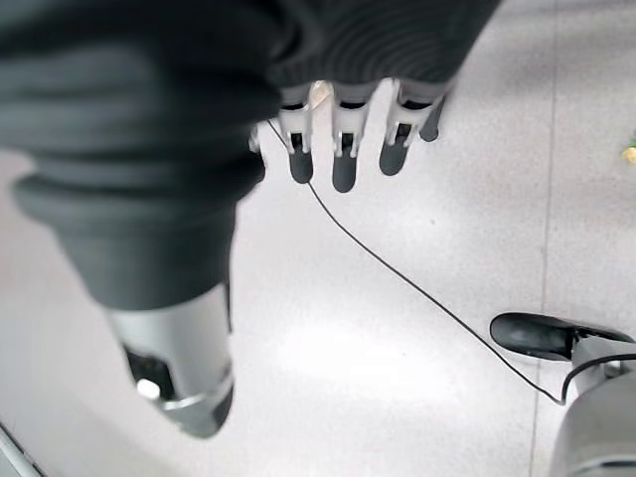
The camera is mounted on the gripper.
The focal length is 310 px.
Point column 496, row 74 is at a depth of 62 cm.
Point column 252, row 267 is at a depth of 89 cm.
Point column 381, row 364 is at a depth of 69 cm.
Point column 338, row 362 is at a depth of 74 cm.
